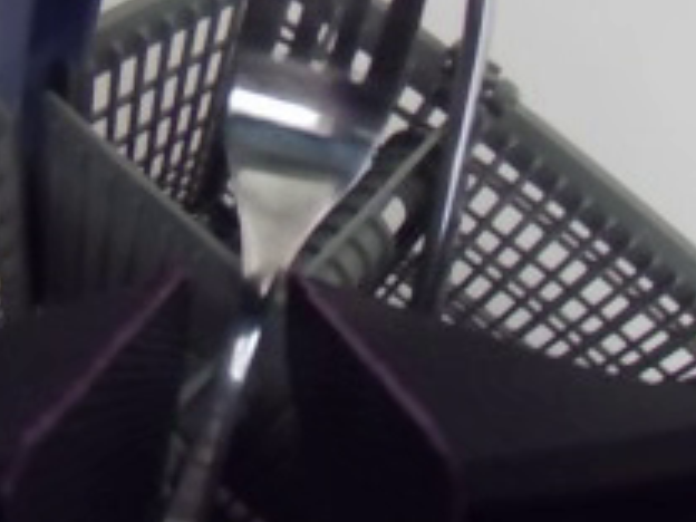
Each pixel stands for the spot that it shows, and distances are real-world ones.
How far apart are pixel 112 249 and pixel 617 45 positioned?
33.5 centimetres

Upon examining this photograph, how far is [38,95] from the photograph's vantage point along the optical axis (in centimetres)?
12.1

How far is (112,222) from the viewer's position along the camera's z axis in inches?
5.17

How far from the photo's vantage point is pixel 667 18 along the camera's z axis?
42.0cm

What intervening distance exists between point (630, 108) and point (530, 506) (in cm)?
35.8

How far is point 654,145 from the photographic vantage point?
1.169 ft

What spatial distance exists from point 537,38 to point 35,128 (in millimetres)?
299

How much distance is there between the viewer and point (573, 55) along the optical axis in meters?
0.371

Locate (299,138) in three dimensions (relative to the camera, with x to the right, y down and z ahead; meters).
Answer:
(-0.007, -0.019, 0.116)

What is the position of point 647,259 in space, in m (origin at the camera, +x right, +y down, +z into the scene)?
(0.070, 0.002, 0.170)

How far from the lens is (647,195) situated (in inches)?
13.30

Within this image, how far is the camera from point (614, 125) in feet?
1.159

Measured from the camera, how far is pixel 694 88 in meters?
0.394

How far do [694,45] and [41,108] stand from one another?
1.334ft

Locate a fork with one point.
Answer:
[312, 31]
